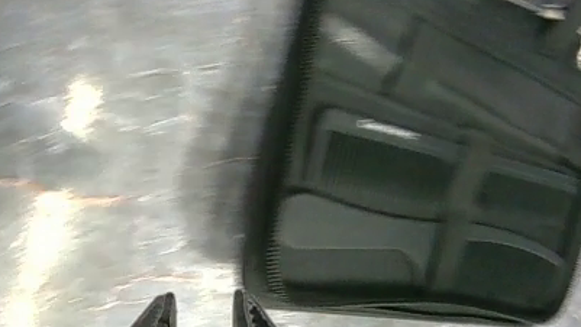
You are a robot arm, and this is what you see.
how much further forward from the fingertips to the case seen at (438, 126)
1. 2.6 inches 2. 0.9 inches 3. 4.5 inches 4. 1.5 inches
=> 3
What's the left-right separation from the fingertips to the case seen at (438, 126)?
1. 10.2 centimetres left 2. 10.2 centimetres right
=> 2
